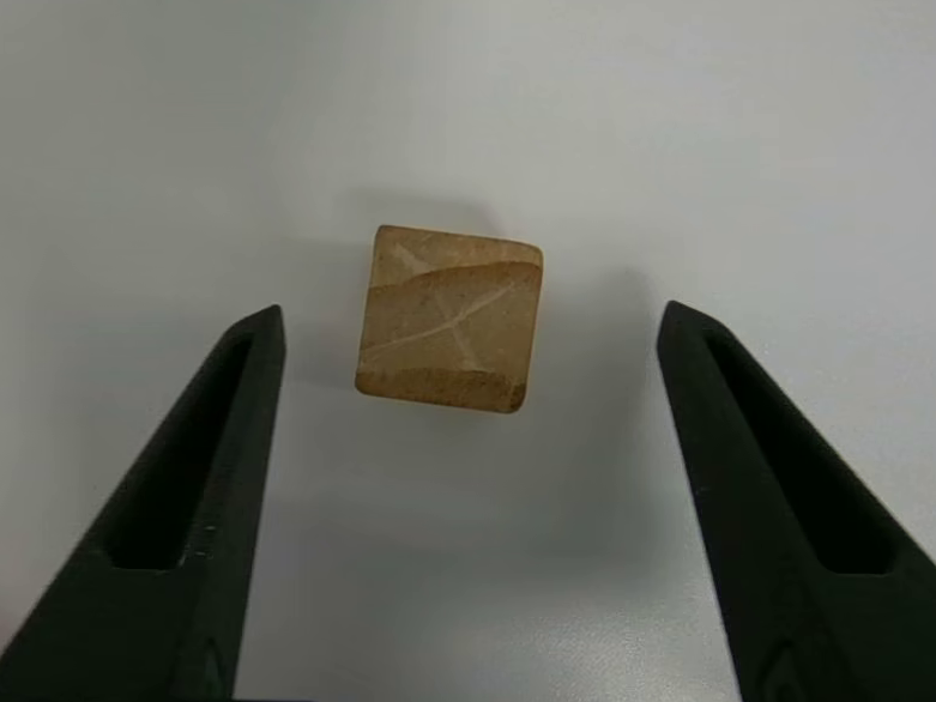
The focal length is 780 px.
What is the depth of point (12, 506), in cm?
14.8
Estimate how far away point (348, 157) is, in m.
0.145
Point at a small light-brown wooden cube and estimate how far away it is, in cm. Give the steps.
Pixel: (451, 321)
Edges: (438, 405), (461, 234)
Size in the image = √((461 - 438)² + (405 - 234)²) = 173 px
Physical size ≈ 2.5 cm
Depth = focal length · physical size / size in the image = 780 · 2.5 / 173 = 11.3 cm
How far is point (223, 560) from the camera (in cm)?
8.3
